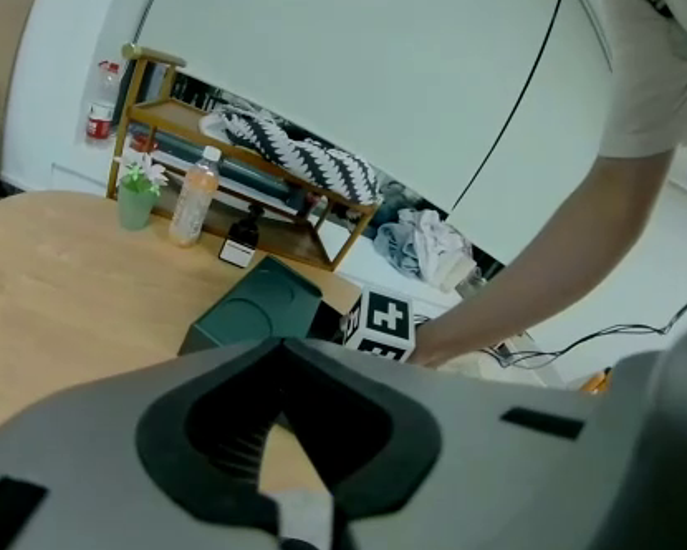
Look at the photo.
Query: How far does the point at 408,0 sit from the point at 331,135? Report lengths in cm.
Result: 67.8 cm
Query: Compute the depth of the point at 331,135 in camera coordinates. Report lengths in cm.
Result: 96.0 cm
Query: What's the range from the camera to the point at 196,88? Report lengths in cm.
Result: 79.3 cm
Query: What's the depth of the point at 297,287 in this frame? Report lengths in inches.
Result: 19.6 in
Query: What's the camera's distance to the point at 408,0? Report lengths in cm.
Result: 65.9 cm
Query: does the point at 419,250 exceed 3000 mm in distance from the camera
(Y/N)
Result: N
